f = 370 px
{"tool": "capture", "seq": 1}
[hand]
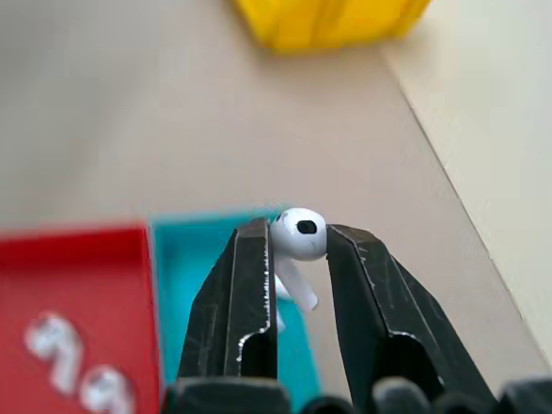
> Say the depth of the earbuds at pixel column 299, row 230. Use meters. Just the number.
0.099
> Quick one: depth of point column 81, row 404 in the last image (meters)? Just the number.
0.151
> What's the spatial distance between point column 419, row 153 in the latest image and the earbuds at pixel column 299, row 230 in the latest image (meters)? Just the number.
0.198
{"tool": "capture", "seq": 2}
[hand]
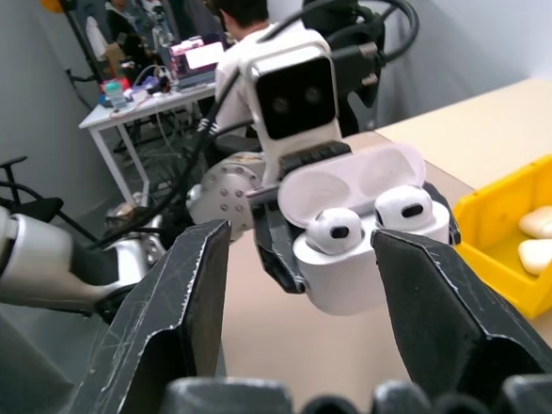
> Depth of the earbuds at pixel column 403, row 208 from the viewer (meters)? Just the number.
0.128
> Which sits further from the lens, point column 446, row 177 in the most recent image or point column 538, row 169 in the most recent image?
point column 446, row 177 in the most recent image
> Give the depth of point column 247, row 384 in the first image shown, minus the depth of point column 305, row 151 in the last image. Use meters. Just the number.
-0.140
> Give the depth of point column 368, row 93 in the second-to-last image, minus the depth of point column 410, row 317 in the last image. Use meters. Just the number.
0.203
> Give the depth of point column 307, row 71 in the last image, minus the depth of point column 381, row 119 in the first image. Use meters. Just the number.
-0.099
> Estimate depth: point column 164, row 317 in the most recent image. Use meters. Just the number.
0.058
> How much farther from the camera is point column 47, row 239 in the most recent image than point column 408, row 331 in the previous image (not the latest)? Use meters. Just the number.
0.219
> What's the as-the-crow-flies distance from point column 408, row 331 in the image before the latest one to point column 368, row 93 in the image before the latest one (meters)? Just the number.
0.249
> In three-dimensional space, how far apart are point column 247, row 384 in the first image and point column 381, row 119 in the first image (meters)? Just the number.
0.253
